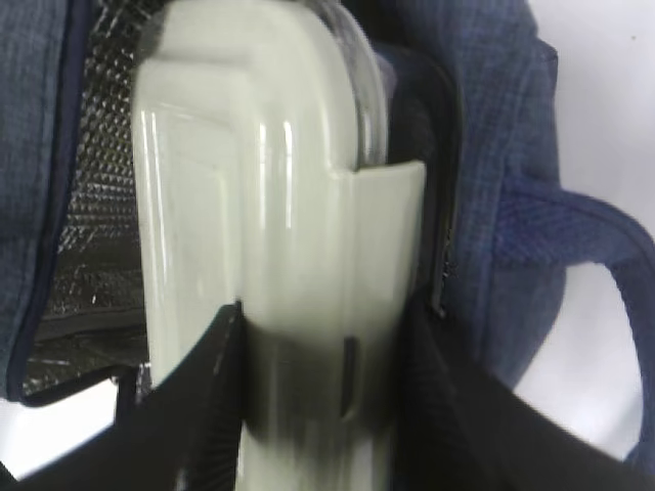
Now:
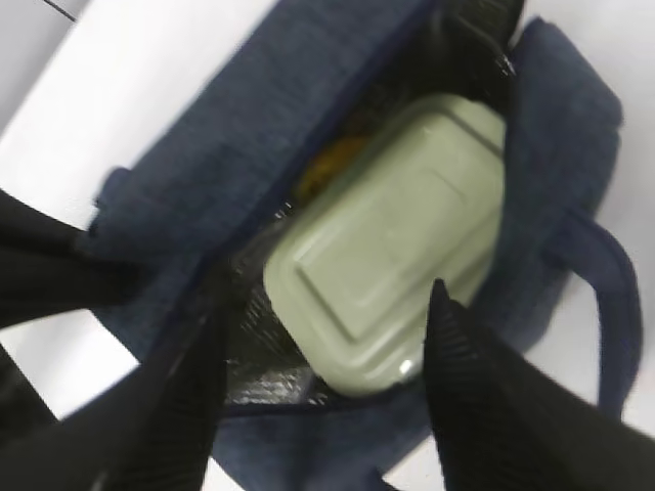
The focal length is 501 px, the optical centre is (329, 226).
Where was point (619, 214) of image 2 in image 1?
[604, 118]
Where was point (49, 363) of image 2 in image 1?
[13, 427]
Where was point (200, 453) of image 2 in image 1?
on the gripper
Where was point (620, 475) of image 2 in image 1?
on the gripper
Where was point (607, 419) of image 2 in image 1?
on the gripper
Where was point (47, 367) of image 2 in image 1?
[12, 432]
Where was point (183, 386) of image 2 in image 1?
on the gripper
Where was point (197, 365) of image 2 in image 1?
on the gripper
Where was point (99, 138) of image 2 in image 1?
hidden
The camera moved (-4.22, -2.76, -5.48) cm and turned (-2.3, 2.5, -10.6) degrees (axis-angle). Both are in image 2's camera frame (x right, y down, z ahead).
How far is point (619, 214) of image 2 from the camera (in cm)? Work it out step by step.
In image 1: (604, 118)
Lens distortion: small
Corrected for the turn = (604, 118) rotated by (2.3, -2.5, 10.6) degrees = (595, 149)
Shift in y = 149 − 214 = -65 px
Pixels from centre = 149 − 226 = -77 px
Depth = (focal length × move down − pixels from centre × move ahead) ÷ shift = (501 × (-2.76) − (-77) × (-5.48)) ÷ (-65) = (-1382.76 − 421.96) ÷ (-65) = -1804.72 ÷ (-65) = 27.8 cm
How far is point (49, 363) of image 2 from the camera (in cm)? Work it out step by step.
In image 1: (13, 427)
Lens distortion: small
Corrected for the turn = (13, 427) rotated by (2.3, -2.5, 10.6) degrees = (-45, 346)
Shift in x = -45 − 49 = -94 px
Pixels from centre = -45 − 329 = -374 px
Depth = (focal length × move right − pixels from centre × move ahead) ÷ shift = (501 × (-4.22) − (-374) × (-5.48)) ÷ (-94) = (-2114.22 − 2049.52) ÷ (-94) = -4163.74 ÷ (-94) = 44.3 cm
